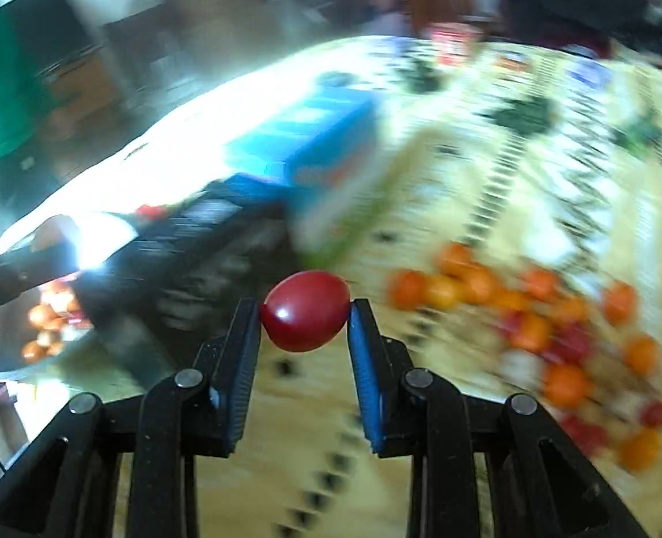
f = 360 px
| depth at the point at (132, 205) (mm) | 543 |
| depth at the point at (504, 332) (mm) | 278 |
| the point at (331, 123) observed depth (mm) | 309 |
| depth of the point at (38, 409) (mm) | 264 |
